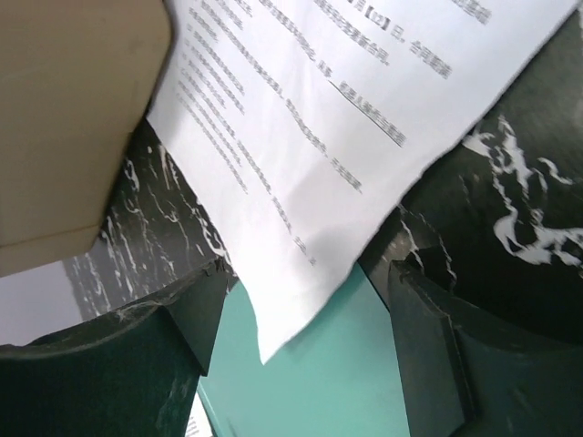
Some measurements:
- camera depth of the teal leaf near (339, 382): 19.4 cm.
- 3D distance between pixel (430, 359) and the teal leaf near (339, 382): 11.6 cm.
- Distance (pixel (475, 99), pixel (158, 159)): 25.7 cm.
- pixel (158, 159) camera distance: 31.6 cm.
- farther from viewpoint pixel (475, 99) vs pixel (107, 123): Pixel (107, 123).
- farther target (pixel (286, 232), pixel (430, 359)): Pixel (286, 232).
